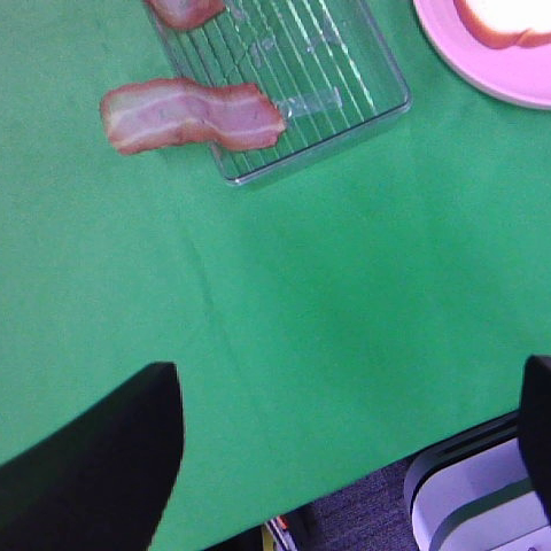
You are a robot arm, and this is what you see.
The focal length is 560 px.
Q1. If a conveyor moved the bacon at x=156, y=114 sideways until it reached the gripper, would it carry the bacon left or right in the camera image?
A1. Right.

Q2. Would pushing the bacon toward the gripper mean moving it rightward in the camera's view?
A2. Yes.

